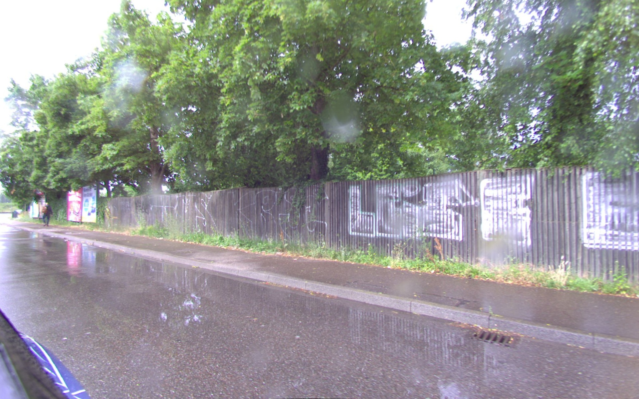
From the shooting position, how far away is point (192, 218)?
14.0 m

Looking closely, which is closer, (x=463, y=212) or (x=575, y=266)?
(x=575, y=266)

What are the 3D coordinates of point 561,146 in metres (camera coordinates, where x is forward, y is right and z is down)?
(6.82, 5.07, -1.03)

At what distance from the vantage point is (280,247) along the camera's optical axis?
940 cm

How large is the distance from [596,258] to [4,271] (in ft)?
40.8

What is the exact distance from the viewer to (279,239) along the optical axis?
10.3m

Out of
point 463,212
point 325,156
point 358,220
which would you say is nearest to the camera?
point 463,212

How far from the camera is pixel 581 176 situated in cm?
560

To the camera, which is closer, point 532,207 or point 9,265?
point 532,207

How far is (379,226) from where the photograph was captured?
816cm

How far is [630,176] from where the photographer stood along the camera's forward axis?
5.15 metres

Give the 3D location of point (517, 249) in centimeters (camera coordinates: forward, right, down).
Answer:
(617, 376, 92)

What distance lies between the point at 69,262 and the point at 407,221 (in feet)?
30.1

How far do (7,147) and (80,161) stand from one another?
11.8m

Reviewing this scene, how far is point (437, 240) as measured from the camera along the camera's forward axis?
7172 millimetres

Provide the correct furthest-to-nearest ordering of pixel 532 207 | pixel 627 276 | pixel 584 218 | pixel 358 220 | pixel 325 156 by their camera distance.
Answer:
pixel 325 156
pixel 358 220
pixel 532 207
pixel 584 218
pixel 627 276

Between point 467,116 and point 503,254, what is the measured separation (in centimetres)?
294

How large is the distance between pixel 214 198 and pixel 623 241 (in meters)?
11.7

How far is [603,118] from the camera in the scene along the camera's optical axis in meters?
5.40

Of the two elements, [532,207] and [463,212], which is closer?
[532,207]

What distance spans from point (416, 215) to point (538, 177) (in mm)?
2402

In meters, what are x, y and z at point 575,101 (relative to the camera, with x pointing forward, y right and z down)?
(5.62, 4.42, -1.59)

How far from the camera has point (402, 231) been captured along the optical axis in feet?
25.3
